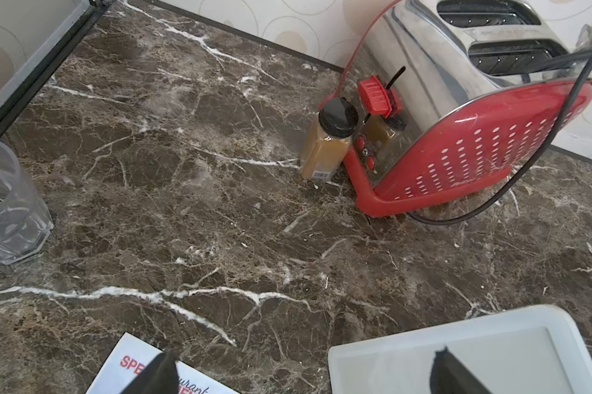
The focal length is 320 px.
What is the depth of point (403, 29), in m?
0.323
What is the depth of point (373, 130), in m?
0.369
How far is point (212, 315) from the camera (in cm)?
32.2
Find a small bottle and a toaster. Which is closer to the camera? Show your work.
Small bottle: at (333, 125), depth: about 33.7 cm
Toaster: at (453, 98), depth: about 28.9 cm
Depths: 28.9 < 33.7
Closer: toaster
